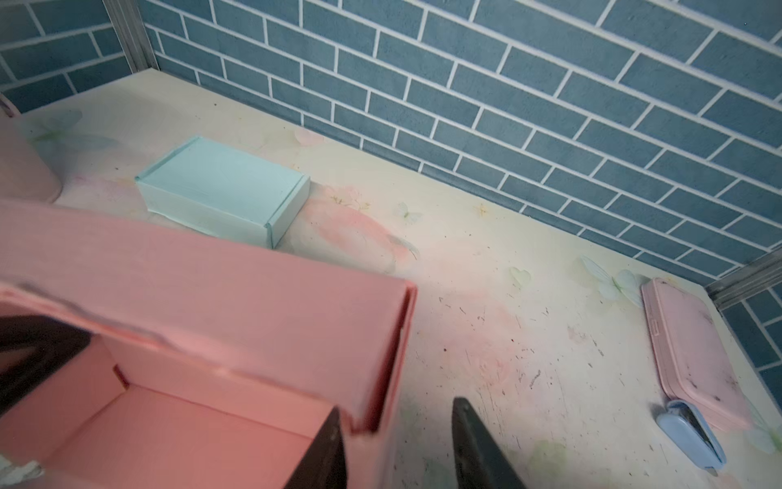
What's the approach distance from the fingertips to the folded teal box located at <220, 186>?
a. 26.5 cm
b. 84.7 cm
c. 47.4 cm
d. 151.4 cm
a
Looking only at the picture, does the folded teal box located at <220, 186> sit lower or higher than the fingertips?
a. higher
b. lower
a
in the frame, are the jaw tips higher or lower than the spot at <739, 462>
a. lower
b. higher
b
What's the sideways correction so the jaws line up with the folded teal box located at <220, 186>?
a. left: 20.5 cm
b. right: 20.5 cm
a
